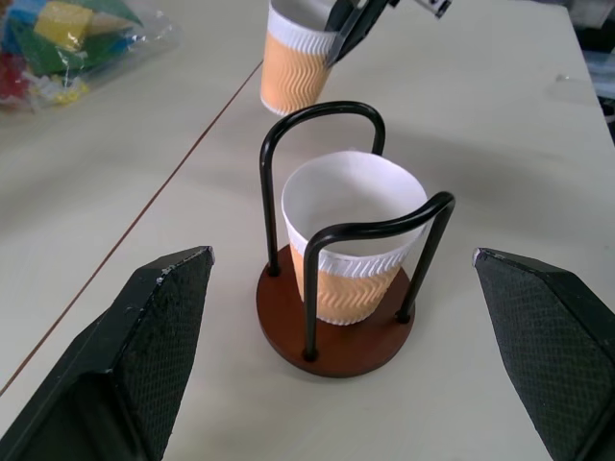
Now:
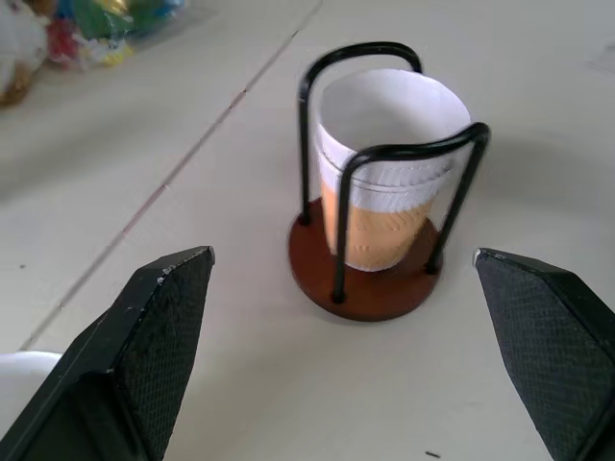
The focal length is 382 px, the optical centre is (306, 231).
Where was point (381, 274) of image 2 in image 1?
[353, 327]
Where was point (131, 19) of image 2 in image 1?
[85, 55]
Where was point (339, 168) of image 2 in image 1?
[306, 238]
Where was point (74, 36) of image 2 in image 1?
[23, 75]
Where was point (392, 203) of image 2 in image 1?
[361, 269]
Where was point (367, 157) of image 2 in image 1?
[333, 236]
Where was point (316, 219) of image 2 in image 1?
[286, 268]
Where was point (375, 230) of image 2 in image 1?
[345, 292]
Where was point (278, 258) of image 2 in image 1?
[247, 313]
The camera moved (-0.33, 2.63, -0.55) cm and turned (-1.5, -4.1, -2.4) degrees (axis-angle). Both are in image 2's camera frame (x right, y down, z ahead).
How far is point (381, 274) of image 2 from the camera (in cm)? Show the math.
Same point in image 1: (353, 327)
Lens distortion: small
Corrected for the turn = (353, 327) rotated by (1.5, 4.1, 2.4) degrees = (377, 320)
Parallax in y = 320 − 274 = 46 px
Pixels from centre = 320 − 231 = 89 px
Depth = (focal length × move down − pixels from centre × move ahead) ÷ parallax = (382 × 2.63 − 89 × (-0.55)) ÷ 46 = (1004.66 − (-48.95)) ÷ 46 = 1053.61 ÷ 46 = 22.9 cm
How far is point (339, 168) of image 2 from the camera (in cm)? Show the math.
Same point in image 1: (306, 238)
Lens distortion: small
Corrected for the turn = (306, 238) rotated by (1.5, 4.1, 2.4) degrees = (333, 229)
Parallax in y = 229 − 168 = 61 px
Pixels from centre = 229 − 231 = -2 px
Depth = (focal length × move down − pixels from centre × move ahead) ÷ parallax = (382 × 2.63 − (-2) × (-0.55)) ÷ 61 = (1004.66 − 1.1) ÷ 61 = 1003.56 ÷ 61 = 16.5 cm
